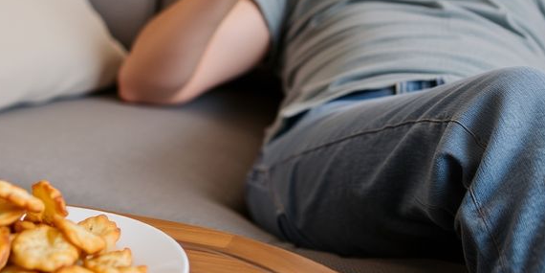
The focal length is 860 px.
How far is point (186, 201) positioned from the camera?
4.00ft

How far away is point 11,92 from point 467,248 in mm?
978

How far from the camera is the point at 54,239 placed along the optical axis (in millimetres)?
622

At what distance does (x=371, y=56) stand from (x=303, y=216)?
29cm

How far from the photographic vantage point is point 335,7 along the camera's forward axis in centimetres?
145

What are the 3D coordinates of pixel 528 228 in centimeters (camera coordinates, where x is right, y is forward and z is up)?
(21, 73, -7)

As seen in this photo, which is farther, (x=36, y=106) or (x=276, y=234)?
(x=36, y=106)

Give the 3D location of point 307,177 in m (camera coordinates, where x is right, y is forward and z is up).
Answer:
(0.05, 1.16, -0.05)

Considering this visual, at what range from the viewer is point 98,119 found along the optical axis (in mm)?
1511

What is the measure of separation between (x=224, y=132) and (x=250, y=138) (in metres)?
0.05

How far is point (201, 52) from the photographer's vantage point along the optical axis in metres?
1.41

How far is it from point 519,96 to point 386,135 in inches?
8.0

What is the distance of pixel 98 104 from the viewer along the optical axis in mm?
1621

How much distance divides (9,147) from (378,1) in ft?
2.11

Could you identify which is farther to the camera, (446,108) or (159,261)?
(446,108)

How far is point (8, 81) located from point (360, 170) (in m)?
0.74

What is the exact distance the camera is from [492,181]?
794 millimetres

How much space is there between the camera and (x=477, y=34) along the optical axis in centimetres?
136

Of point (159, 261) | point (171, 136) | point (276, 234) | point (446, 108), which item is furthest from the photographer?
point (171, 136)

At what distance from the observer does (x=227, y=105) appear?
170 centimetres

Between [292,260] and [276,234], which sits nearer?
[292,260]

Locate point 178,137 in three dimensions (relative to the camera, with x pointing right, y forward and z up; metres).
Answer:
(-0.16, 1.46, 0.00)

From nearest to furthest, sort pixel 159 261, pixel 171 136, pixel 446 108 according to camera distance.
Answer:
pixel 159 261
pixel 446 108
pixel 171 136
